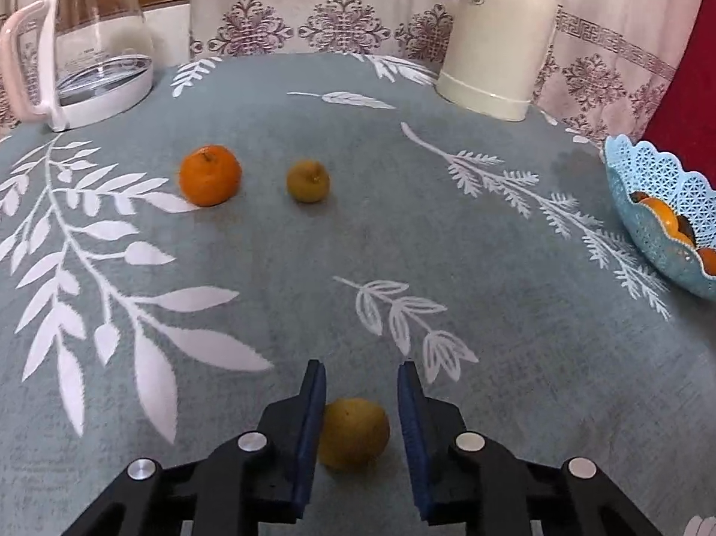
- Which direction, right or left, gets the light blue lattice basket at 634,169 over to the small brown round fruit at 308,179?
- left
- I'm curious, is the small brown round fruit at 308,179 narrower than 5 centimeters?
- yes
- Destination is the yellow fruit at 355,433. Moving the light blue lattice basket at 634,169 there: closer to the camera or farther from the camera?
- closer
